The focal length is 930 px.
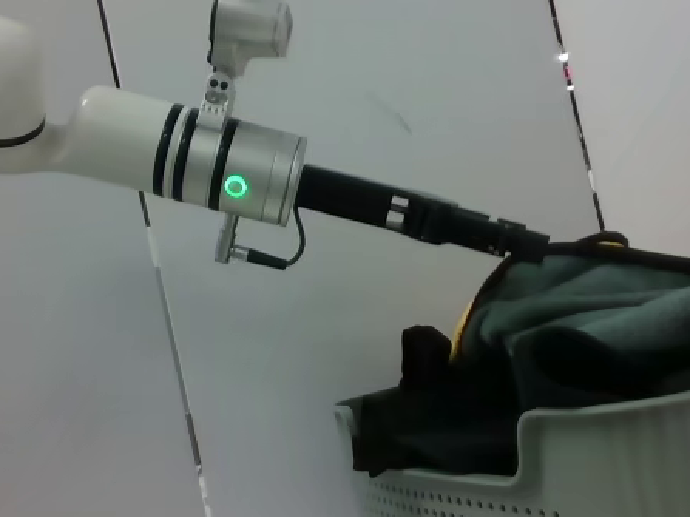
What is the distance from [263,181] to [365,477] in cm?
21.9

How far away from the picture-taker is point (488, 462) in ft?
1.625

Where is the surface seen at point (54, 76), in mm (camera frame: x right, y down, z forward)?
(-233, -146, 749)

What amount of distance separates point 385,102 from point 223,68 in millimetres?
291

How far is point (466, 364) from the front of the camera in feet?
1.911

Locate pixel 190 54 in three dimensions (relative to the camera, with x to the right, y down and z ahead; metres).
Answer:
(-0.129, -0.170, 0.778)

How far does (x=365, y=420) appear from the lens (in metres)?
0.595

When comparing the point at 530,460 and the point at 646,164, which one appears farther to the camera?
the point at 646,164

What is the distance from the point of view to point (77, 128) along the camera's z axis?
1.702 feet

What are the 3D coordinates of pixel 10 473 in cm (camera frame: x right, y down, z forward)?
(-25.5, 16.4, 71.1)

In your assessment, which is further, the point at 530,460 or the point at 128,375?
the point at 128,375

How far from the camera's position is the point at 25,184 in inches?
28.96

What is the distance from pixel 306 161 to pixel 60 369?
0.263m

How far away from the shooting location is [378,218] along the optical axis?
55.4cm

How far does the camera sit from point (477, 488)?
0.491 meters

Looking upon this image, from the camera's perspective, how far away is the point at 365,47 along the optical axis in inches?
32.16

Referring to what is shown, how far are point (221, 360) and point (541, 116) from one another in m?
0.361

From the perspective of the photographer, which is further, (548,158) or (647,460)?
(548,158)

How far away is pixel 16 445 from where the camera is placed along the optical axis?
0.714 meters

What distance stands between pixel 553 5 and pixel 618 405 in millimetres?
532

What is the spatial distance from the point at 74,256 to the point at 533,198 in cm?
40.0
